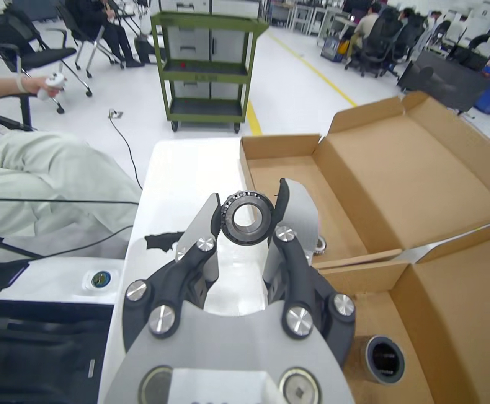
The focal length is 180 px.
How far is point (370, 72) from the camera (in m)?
3.20
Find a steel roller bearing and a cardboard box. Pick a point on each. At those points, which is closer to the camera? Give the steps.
Steel roller bearing: at (252, 235), depth ≈ 12.1 cm
Cardboard box: at (399, 176), depth ≈ 34.4 cm
Depths: 12.1 < 34.4
Answer: steel roller bearing
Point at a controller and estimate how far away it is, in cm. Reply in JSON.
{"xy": [55, 80], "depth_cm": 57.0}
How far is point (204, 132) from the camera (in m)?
1.48
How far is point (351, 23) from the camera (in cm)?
289.8
